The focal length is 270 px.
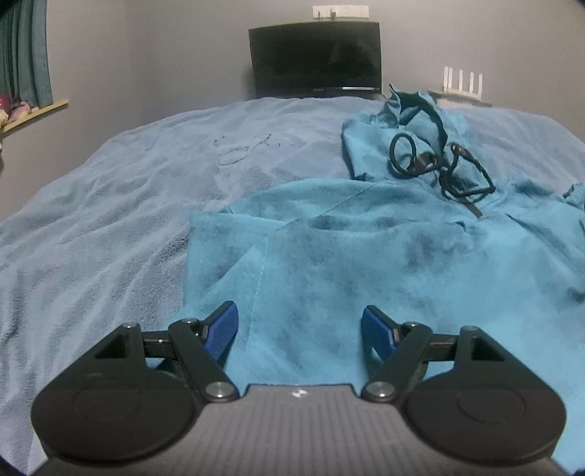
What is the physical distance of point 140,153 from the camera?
1.790 feet

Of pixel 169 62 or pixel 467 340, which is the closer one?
pixel 467 340

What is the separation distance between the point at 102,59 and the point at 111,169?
1725 millimetres

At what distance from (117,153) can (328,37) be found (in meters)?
1.264

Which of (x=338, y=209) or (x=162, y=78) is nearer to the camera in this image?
(x=338, y=209)

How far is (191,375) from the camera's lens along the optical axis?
6.6 centimetres

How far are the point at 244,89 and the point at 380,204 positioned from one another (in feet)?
5.442

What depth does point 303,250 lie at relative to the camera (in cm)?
17.7

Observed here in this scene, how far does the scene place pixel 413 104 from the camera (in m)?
0.467

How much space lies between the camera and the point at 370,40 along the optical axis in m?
1.162

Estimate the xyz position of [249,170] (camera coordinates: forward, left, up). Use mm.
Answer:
(328, 58, 92)

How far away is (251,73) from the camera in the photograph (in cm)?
149.3

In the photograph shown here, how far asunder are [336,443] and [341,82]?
1.651 m

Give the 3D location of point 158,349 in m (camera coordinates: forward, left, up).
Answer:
(0.089, 0.052, -0.039)

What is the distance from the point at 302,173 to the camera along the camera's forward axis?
1.066 feet

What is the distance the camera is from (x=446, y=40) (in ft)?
3.700

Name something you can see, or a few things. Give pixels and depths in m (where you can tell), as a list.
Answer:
- bright turquoise fleecy hooded garment (366, 256)
- black drawstring cord (439, 165)
- pale blue plush bedspread (110, 227): 0.266 m

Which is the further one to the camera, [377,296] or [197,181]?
[197,181]
